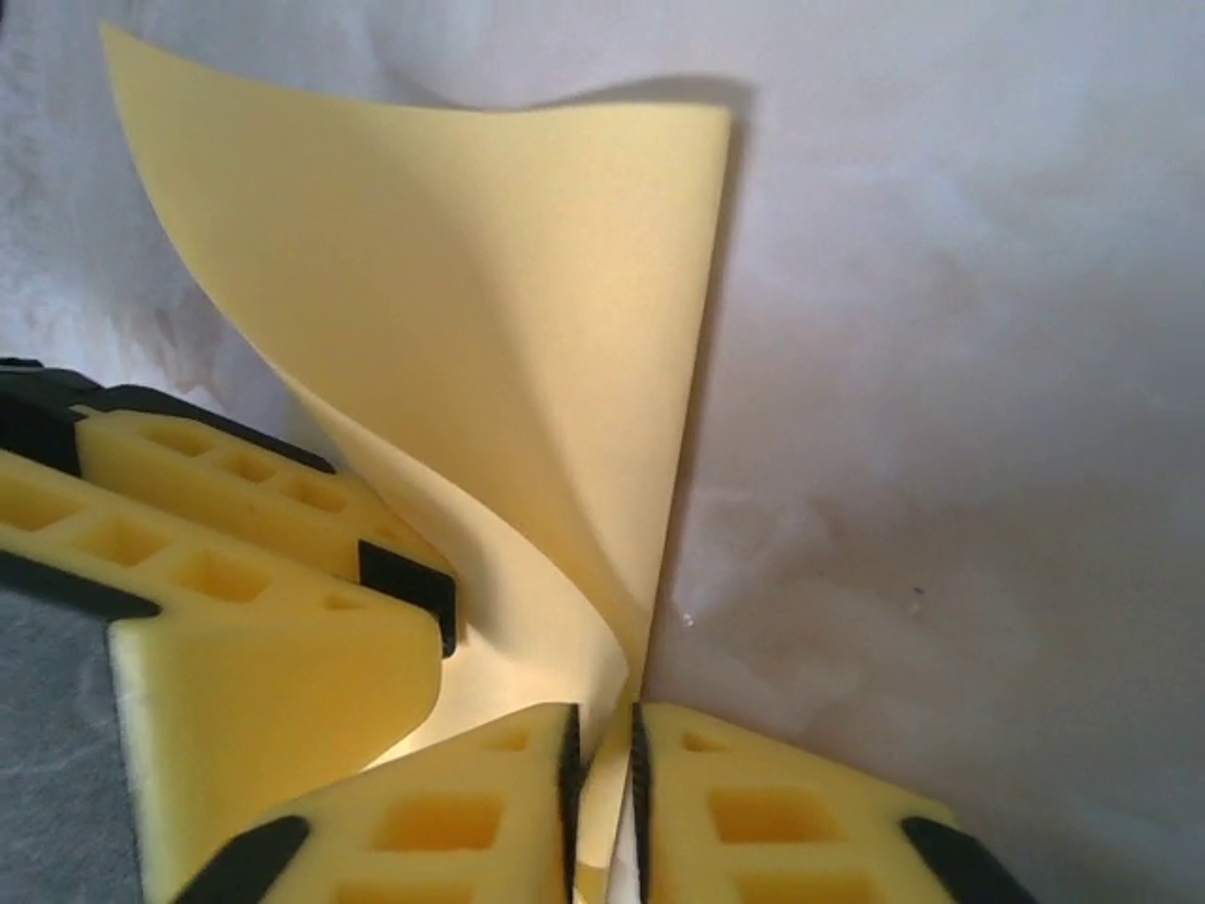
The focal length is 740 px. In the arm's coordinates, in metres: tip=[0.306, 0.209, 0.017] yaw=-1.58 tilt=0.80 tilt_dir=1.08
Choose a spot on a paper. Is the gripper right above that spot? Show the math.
Paper: pixel (475, 287)
Spot straight below the gripper: (629, 728)
Gap right in the image ≈ -0.025 m
Gap up in the image ≈ 0.058 m
Image right, in the arm's axes = (cos(yaw), sin(yaw)) = (cos(-1.58), sin(-1.58)) = (-0.009, -1.000)
Image up, in the arm's axes = (-sin(yaw), cos(yaw)) = (1.000, -0.009)
Move = gap right × image right + gap up × image up = -0.025 × (-0.009, -1.000) + 0.058 × (1.000, -0.009) = (0.058, 0.024) m
Goal = tip + move = (0.306, 0.209) + (0.058, 0.024) = (0.364, 0.233) m
Length of the move = √(0.058² + 0.024²) = 0.063 m
Lined up (within 0.02 m)? 0.063 ≥ 0.02, so no
